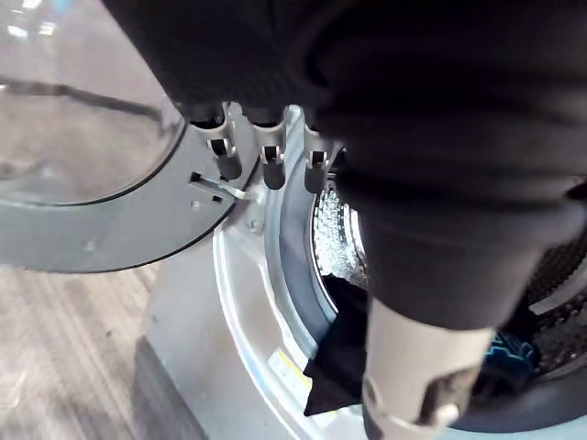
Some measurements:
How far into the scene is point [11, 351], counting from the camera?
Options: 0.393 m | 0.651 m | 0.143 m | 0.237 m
0.393 m
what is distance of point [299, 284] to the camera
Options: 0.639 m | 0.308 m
0.308 m
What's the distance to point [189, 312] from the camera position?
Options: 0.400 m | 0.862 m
0.400 m
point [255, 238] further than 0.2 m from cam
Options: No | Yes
Yes
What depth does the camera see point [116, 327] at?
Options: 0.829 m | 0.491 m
0.491 m
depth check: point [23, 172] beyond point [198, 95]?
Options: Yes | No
Yes
